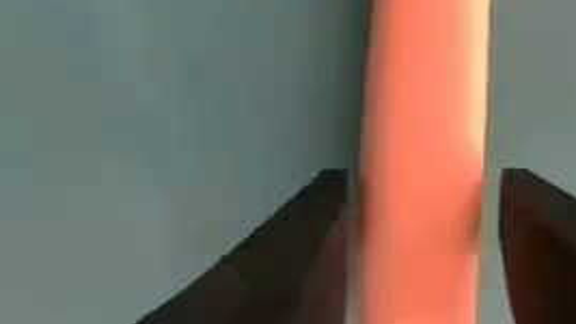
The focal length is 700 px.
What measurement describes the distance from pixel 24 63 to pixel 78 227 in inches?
1.16

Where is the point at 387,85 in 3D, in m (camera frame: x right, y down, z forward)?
(0.014, -0.011, 0.096)

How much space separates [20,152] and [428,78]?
70 millimetres

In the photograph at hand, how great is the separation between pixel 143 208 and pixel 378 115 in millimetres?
49

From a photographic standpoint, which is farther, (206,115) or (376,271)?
(206,115)

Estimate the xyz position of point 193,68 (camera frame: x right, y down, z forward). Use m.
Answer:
(-0.015, -0.015, 0.116)

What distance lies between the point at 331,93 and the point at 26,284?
6.3cm

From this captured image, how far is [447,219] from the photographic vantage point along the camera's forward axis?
0.097 meters

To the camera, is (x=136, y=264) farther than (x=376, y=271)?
Yes

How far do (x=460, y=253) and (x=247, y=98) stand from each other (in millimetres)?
43

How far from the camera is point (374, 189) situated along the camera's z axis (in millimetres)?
98

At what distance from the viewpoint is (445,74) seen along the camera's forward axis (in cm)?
9.4

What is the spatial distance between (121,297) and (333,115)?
5.0 centimetres

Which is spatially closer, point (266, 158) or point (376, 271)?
point (376, 271)

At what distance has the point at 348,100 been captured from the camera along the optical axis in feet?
0.385

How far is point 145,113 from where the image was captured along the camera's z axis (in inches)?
4.70

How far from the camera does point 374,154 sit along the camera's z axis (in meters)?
0.098

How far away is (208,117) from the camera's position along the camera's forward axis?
11.9 cm

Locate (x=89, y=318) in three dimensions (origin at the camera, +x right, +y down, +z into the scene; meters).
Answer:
(-0.035, 0.027, 0.133)

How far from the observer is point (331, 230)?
0.277 feet

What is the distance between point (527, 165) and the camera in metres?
0.120
